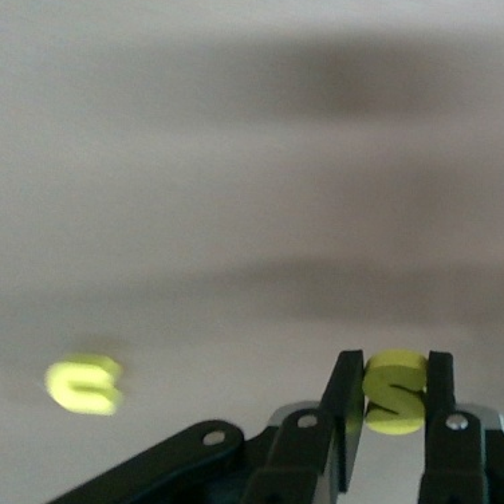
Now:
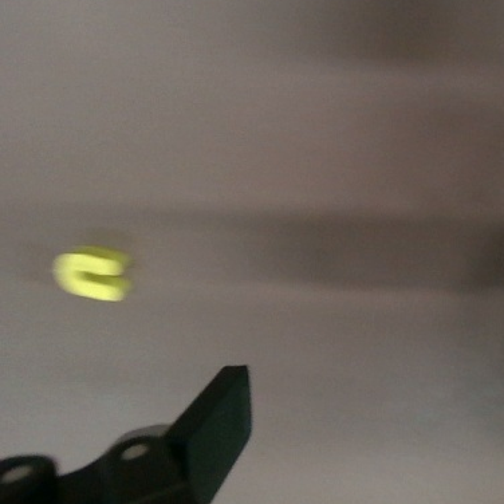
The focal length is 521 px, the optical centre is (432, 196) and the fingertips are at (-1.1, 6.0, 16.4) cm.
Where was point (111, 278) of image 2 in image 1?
[104, 388]
